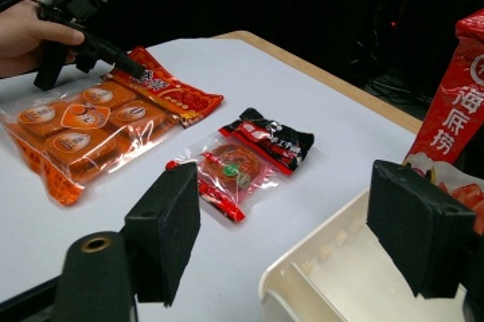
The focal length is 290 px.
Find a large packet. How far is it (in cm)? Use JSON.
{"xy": [84, 126], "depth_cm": 35.0}
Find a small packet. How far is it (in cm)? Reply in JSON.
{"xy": [252, 154], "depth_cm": 34.5}
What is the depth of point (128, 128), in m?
0.364
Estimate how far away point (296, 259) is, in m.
0.228
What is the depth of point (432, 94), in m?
1.717
